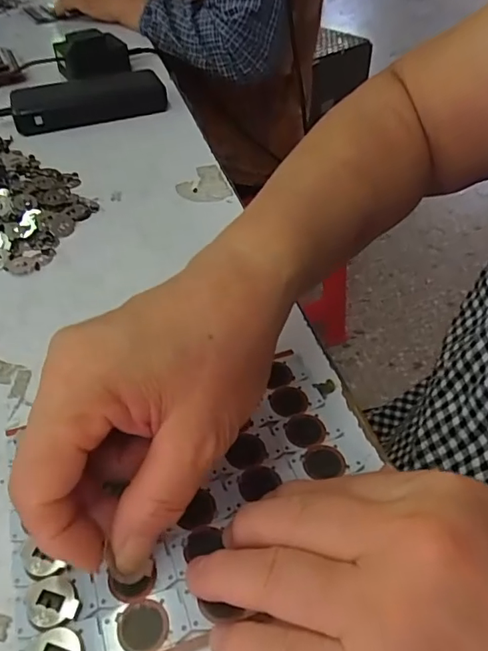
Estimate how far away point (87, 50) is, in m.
0.592
